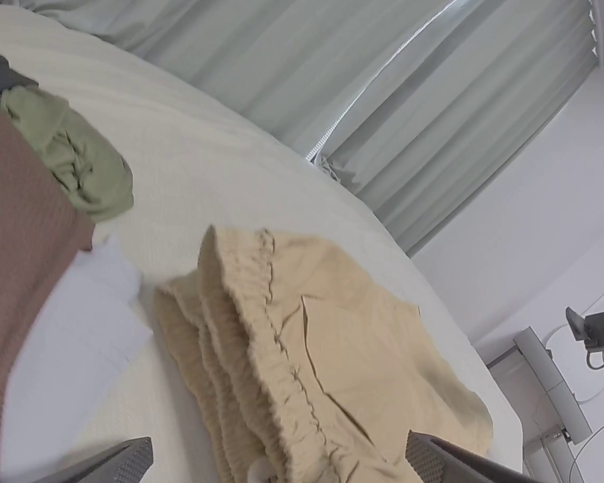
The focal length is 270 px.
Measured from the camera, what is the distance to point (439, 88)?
133.0 cm

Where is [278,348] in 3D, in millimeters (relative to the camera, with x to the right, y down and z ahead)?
(-10, 47, 114)

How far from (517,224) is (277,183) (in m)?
2.189

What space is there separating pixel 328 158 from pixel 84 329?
1.500 metres

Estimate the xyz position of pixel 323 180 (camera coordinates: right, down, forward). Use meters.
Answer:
(0.090, -0.257, 1.153)

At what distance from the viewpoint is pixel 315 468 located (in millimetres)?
79

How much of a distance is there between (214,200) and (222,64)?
0.961m

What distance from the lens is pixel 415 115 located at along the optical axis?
1.412 m

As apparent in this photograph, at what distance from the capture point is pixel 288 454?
0.076 m

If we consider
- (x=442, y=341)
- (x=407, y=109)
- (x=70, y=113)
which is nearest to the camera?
(x=70, y=113)

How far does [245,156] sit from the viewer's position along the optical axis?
1.756 ft

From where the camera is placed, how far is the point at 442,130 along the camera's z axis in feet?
5.127

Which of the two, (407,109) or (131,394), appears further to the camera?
(407,109)

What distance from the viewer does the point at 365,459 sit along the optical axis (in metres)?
0.100

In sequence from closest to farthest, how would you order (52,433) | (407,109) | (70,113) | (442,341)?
(52,433), (70,113), (442,341), (407,109)

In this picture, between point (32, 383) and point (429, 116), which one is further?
point (429, 116)

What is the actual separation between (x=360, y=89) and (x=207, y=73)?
0.680 m

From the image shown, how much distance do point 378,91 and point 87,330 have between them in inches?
58.56

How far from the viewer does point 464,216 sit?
2089 millimetres

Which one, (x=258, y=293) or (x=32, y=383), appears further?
(x=258, y=293)

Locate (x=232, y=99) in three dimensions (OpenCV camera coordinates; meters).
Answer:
(-0.271, -0.600, 1.081)

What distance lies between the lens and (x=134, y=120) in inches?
12.32

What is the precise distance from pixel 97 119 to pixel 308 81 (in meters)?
1.078
